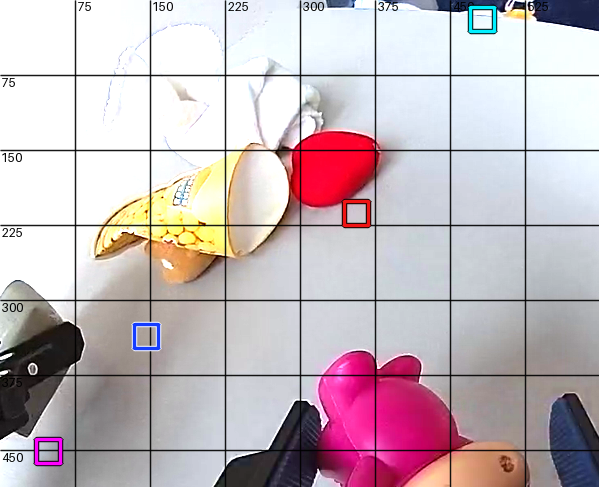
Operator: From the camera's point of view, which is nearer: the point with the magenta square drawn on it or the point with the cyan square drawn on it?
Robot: point with the magenta square drawn on it
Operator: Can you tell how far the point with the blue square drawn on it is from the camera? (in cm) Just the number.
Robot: 23.8
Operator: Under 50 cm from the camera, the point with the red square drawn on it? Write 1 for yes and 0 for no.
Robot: 1
